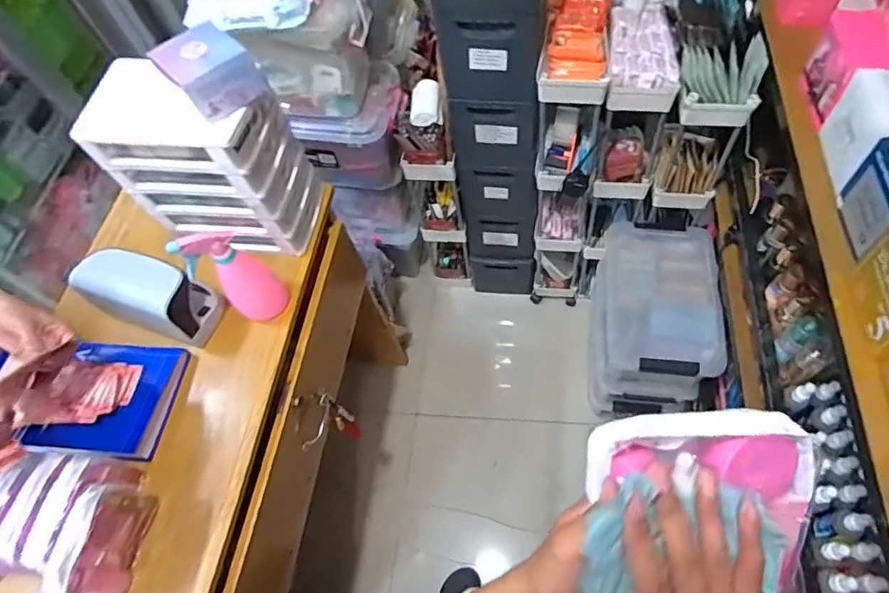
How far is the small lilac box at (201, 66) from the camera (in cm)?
71.4
